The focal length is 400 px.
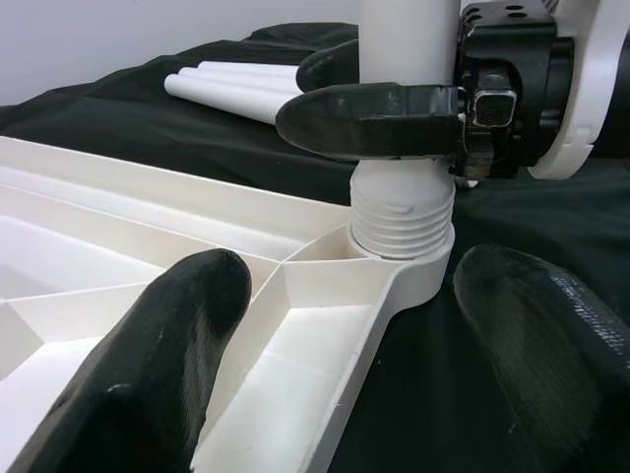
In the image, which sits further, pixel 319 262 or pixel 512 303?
pixel 319 262

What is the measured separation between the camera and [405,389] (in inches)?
6.87

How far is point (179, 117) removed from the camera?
0.41 metres

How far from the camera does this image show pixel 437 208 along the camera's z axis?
0.18 m

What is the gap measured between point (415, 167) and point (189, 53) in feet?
1.81

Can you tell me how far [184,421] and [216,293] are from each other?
1.00 inches

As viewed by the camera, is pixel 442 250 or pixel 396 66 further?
pixel 442 250

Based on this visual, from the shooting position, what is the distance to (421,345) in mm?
191

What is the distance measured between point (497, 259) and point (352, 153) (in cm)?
7.9

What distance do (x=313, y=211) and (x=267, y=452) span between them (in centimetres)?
13.1

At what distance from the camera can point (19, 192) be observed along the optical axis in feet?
0.90

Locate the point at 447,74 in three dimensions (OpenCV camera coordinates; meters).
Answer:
(0.047, -0.059, 0.147)

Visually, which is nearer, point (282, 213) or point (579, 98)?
point (579, 98)

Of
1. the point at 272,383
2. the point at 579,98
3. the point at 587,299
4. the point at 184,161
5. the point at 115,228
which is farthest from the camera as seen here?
the point at 184,161

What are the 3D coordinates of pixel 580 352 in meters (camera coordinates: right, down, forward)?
(0.040, 0.018, 0.061)

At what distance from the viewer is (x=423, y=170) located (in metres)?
0.17

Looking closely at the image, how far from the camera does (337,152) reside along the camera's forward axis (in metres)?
0.15

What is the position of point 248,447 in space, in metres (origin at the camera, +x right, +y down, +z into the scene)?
(-0.027, 0.081, 0.150)

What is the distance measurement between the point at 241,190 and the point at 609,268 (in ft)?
0.70

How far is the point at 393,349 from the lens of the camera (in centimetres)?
19.2

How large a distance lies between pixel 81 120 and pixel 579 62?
1.434 feet

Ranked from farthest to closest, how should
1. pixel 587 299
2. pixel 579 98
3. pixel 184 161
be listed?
pixel 184 161 > pixel 579 98 > pixel 587 299

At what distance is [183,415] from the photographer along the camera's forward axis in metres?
0.06
